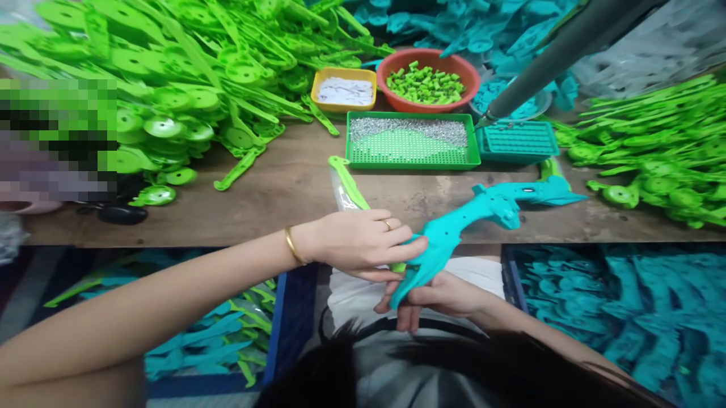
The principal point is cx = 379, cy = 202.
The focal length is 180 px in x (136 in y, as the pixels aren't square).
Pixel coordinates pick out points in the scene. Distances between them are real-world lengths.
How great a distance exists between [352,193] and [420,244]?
0.108 meters

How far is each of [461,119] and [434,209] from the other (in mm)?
255

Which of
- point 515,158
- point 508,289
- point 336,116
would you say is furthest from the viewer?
point 508,289

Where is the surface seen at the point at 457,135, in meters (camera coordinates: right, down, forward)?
(0.156, -0.180, 0.359)

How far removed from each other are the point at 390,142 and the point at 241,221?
334 millimetres

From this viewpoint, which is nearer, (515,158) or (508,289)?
(515,158)

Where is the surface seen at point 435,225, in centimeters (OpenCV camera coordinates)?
(7.1, 3.7, 22.9)

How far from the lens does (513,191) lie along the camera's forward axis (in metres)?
0.289

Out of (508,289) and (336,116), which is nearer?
(336,116)

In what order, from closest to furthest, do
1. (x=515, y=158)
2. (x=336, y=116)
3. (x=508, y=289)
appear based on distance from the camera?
(x=515, y=158), (x=336, y=116), (x=508, y=289)

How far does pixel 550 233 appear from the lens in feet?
1.082

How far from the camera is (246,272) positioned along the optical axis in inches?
6.47

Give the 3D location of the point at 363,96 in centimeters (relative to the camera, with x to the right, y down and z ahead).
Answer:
(-3.2, -28.7, 36.0)

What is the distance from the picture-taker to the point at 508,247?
0.485 m

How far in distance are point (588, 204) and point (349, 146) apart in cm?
49.6

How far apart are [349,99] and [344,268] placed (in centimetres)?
40.3

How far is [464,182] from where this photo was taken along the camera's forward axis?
0.350 meters

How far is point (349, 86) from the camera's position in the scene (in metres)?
0.363

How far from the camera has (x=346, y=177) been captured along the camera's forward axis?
0.221 meters

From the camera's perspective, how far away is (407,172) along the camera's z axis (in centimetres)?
34.9

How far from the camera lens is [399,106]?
1.154 ft

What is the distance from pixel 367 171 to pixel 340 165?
0.412 feet
